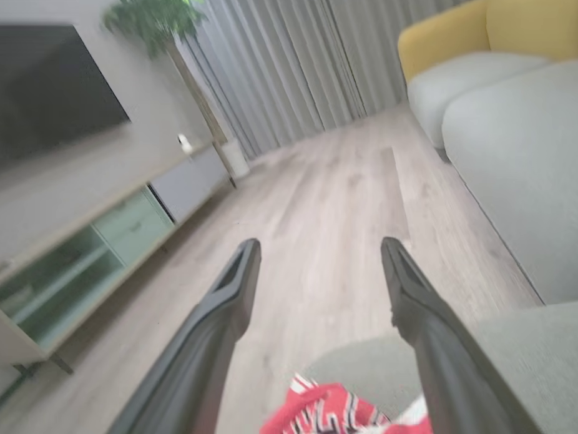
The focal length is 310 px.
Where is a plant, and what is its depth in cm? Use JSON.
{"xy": [153, 14], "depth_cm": 239.6}
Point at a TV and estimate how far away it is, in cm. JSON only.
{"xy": [17, 97], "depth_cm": 154.6}
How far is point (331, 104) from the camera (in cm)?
344.1
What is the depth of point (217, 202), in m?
2.734
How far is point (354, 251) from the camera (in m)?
1.257
